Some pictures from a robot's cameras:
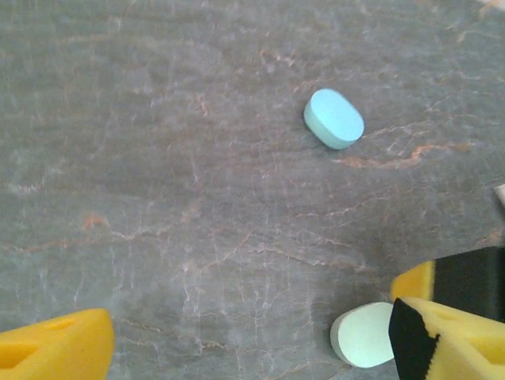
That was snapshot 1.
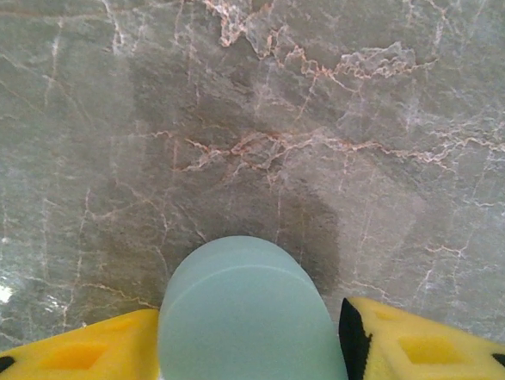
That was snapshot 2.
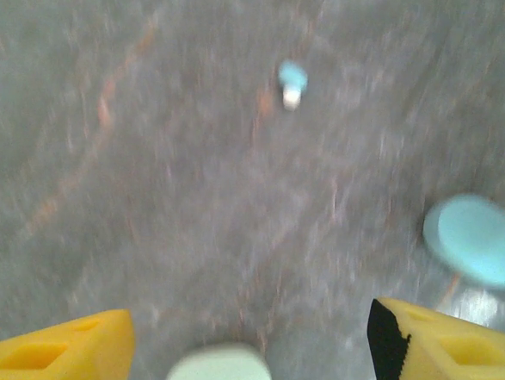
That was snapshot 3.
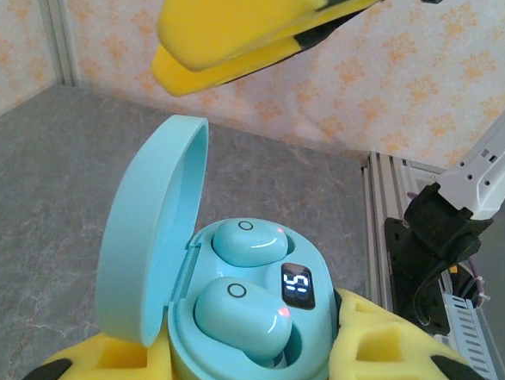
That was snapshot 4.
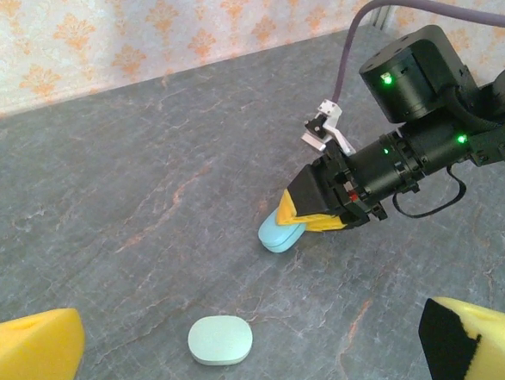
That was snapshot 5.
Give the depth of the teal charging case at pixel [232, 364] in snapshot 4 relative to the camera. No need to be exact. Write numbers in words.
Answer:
six centimetres
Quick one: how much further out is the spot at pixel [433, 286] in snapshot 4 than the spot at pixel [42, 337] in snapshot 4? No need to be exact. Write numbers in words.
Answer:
thirteen centimetres
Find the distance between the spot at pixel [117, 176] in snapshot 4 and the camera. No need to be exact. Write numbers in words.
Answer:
fifty-six centimetres
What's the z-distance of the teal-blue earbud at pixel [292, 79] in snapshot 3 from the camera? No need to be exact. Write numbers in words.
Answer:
twenty-three centimetres
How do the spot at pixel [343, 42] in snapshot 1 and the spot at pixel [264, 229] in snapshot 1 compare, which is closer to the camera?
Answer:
the spot at pixel [264, 229] in snapshot 1
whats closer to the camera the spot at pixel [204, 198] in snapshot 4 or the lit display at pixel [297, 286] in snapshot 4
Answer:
the lit display at pixel [297, 286] in snapshot 4
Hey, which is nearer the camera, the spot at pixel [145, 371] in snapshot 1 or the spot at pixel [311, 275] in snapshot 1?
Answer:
the spot at pixel [145, 371] in snapshot 1
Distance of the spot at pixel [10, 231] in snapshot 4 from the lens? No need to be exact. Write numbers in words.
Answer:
forty-five centimetres
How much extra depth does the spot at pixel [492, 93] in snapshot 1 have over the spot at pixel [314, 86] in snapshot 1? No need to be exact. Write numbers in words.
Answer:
six centimetres
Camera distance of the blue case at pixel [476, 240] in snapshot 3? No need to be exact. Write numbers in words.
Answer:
twenty centimetres
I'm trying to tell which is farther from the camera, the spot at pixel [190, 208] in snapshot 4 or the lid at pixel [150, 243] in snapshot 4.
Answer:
the spot at pixel [190, 208] in snapshot 4
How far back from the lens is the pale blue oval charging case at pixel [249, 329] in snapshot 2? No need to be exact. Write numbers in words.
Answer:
seven centimetres
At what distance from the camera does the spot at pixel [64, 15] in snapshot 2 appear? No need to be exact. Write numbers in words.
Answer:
seven centimetres
